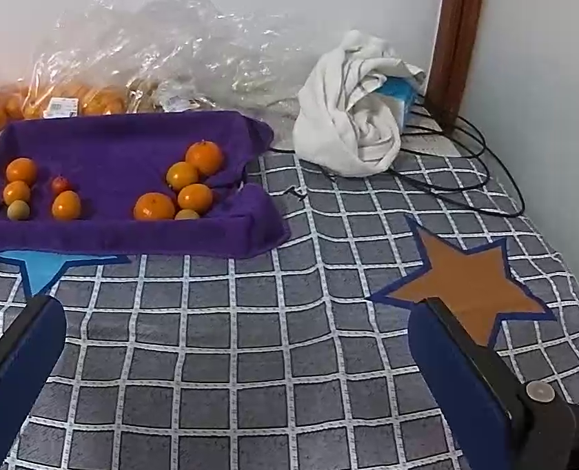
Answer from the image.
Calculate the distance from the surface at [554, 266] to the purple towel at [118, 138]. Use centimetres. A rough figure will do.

About 57 centimetres.

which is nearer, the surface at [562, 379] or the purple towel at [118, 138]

The surface at [562, 379].

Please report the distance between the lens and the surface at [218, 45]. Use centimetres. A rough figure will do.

About 57 centimetres.

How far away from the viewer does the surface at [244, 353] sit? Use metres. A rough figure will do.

About 0.34 metres.

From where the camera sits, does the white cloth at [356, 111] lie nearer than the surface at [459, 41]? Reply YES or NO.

YES.

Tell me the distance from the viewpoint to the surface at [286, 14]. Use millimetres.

About 613 millimetres.

